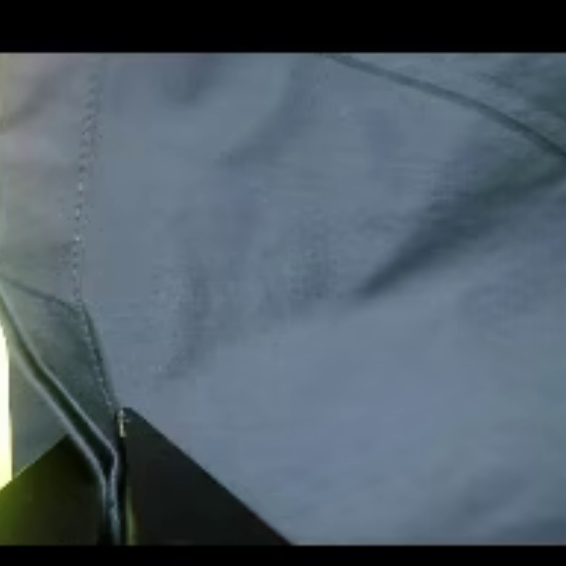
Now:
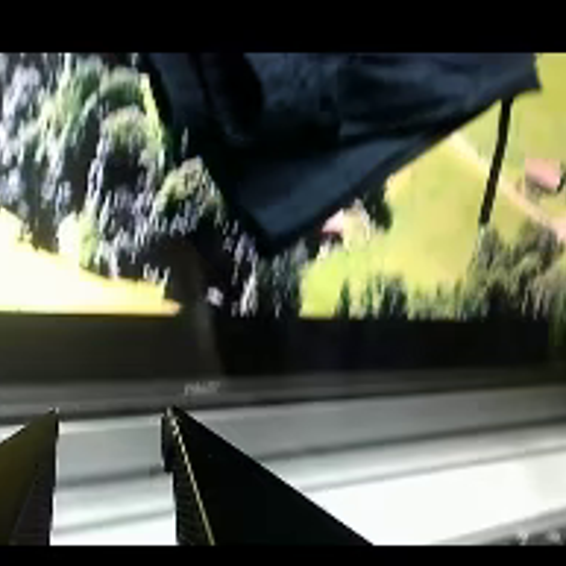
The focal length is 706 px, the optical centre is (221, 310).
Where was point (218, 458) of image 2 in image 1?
on the gripper
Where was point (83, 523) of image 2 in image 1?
out of view
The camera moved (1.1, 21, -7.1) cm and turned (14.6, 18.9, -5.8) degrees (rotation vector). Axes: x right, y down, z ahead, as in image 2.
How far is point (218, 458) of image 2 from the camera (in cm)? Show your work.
Same point in image 1: it moves with the camera, so can't triangulate
Estimated depth ≈ 13.1 cm
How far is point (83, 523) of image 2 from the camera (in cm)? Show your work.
Same point in image 1: out of view, so can't triangulate
Estimated depth ≈ 31.9 cm
